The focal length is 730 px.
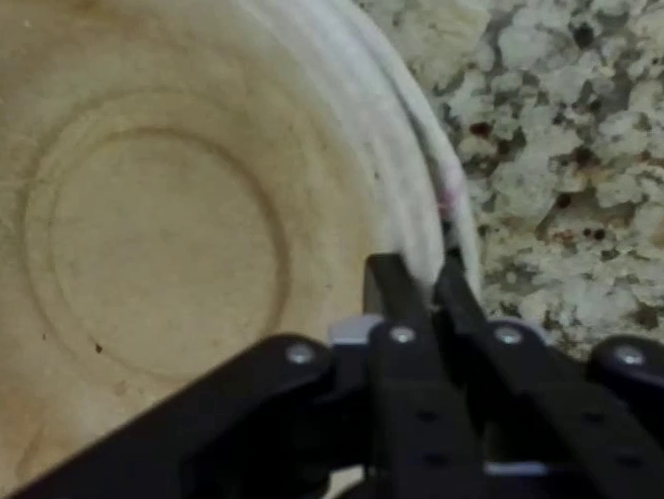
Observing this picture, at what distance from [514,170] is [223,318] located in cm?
11.0

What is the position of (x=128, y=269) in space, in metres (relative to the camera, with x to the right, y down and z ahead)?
(-0.071, 0.007, 0.249)

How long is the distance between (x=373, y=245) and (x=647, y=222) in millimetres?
105

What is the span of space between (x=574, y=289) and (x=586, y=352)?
0.025 meters

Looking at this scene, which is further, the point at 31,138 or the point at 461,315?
the point at 31,138

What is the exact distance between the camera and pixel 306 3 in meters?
0.157

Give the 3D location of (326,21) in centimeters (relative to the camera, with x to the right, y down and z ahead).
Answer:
(-0.1, -4.9, 15.8)

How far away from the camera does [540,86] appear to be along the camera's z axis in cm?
23.6

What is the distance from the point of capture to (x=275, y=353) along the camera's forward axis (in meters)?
0.118

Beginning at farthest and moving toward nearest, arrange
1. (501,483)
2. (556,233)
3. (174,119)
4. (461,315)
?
1. (556,233)
2. (174,119)
3. (461,315)
4. (501,483)

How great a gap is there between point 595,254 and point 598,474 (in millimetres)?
178

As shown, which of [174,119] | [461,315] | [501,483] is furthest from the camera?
[174,119]

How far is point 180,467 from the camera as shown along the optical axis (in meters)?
0.093

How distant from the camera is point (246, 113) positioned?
21.6 cm

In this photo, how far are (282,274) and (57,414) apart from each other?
0.305ft

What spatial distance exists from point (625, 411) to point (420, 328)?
40 mm

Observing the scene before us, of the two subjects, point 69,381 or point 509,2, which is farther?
point 69,381

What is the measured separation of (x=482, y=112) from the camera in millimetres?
240

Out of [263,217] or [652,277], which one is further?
[652,277]

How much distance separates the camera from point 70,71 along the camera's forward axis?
0.215 m

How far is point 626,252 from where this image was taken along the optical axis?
0.834ft

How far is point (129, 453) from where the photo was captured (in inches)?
3.72

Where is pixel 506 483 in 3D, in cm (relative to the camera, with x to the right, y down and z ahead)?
(2.2, 3.0, 9.6)
